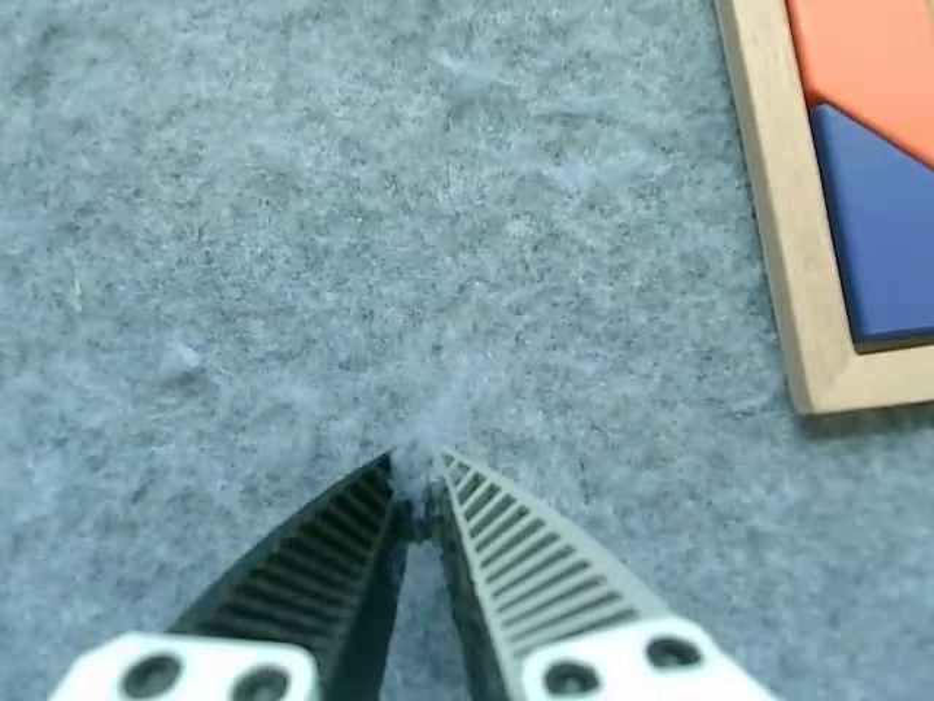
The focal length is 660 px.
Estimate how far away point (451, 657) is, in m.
0.13
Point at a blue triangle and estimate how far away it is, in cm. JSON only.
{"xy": [877, 189], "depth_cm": 12.5}
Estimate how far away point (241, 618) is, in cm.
8.2
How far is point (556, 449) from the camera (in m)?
0.13
